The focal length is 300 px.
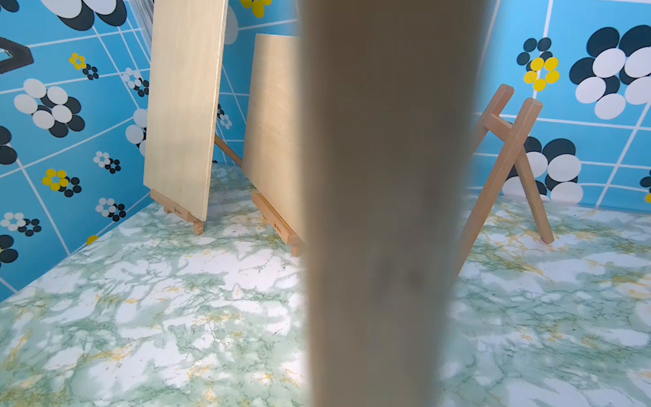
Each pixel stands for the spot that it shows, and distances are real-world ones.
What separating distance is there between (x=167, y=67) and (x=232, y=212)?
319 millimetres

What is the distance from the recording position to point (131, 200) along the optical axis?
2.712 ft

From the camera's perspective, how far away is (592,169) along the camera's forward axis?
1.830 ft

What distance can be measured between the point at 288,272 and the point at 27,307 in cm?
45.9

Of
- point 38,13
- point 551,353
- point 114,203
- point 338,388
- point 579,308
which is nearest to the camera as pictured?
point 338,388

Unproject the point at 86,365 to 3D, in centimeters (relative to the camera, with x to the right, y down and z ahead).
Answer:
(-33.5, 21.3, 43.1)

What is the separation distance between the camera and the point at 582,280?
43.1 cm

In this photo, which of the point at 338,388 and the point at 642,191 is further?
the point at 642,191

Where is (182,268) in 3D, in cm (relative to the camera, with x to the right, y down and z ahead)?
(-26.6, 11.4, 57.3)

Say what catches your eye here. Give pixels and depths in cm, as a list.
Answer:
- empty easel (507, 154): 37.4 cm

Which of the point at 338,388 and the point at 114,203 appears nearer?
the point at 338,388

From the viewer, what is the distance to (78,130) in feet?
2.350

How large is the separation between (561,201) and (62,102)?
1.082 meters

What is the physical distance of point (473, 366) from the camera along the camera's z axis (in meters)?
0.353

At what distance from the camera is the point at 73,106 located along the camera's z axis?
70.5 cm

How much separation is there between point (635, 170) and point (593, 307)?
0.309m

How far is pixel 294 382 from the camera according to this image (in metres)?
0.369

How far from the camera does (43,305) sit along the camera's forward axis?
543 mm
